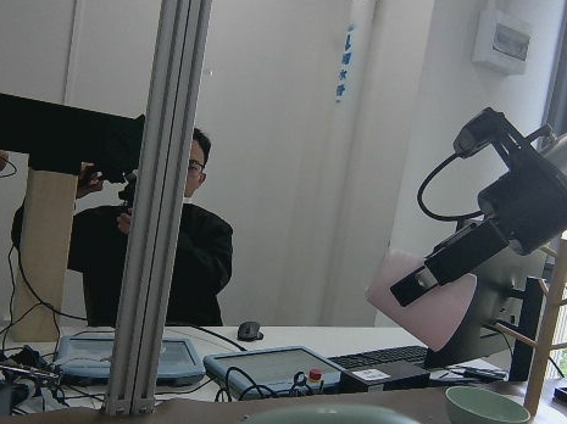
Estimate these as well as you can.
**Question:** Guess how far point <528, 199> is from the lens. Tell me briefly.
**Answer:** About 482 mm from the camera.

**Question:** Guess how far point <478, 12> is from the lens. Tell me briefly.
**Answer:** About 2879 mm from the camera.

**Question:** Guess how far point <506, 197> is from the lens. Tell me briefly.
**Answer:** About 488 mm from the camera.

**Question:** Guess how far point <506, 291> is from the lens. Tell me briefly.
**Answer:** About 1078 mm from the camera.

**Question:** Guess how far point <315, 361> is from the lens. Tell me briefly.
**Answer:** About 1214 mm from the camera.

